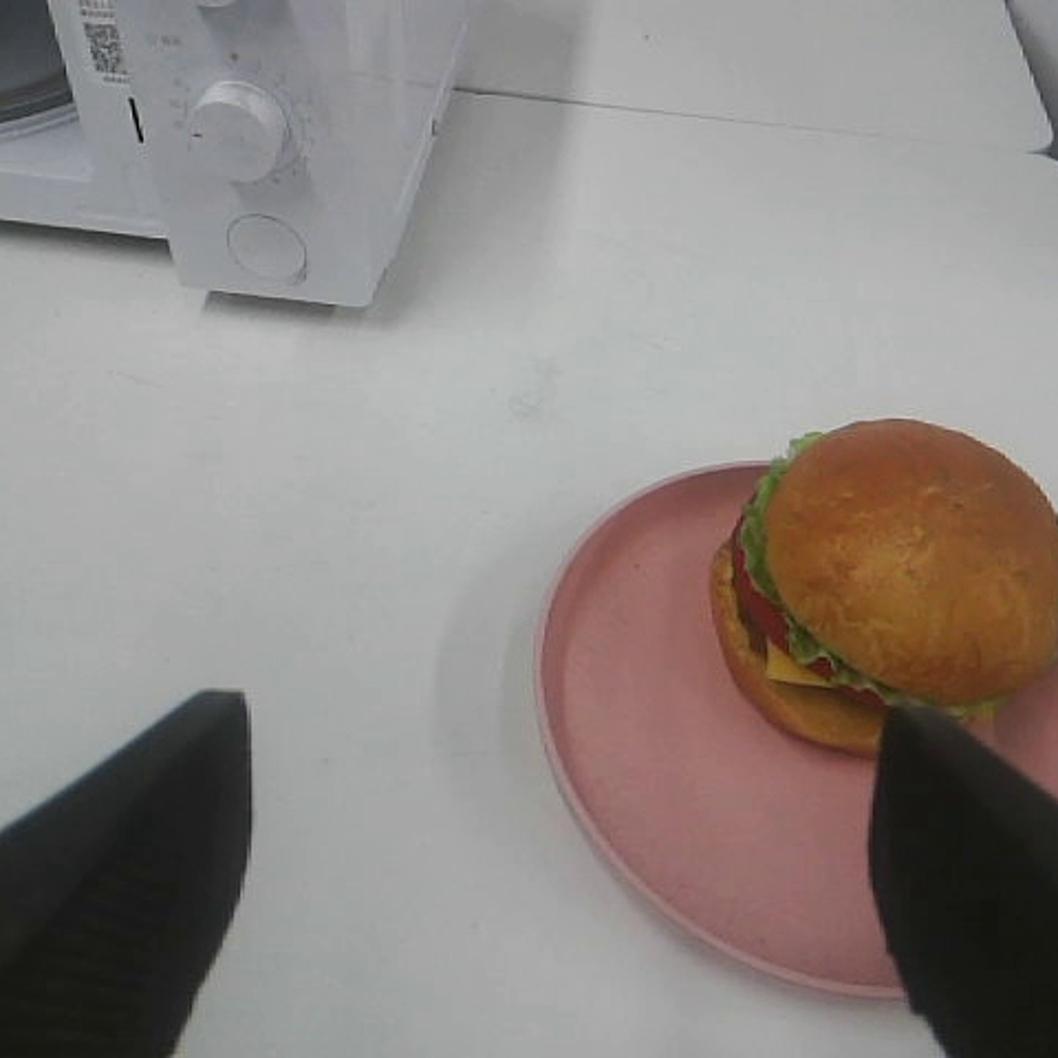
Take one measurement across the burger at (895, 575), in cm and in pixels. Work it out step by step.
Physical span: about 11.4 cm
Edges: (716, 635), (1057, 522)
Apparent span = sqrt((1057 - 716)^2 + (635 - 522)^2) = 359 px
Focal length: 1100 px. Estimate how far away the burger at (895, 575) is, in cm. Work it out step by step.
Distance = focal length * physical span / apparent span = 1100 * 11.4 / 359 = 34.9 cm
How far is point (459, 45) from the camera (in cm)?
67.9
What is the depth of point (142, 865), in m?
0.088
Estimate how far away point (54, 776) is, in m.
0.369
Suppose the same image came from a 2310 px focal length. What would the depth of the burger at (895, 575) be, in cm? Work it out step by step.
Distance = focal length * physical span / apparent span = 2310 * 11.4 / 359 = 73.4 cm
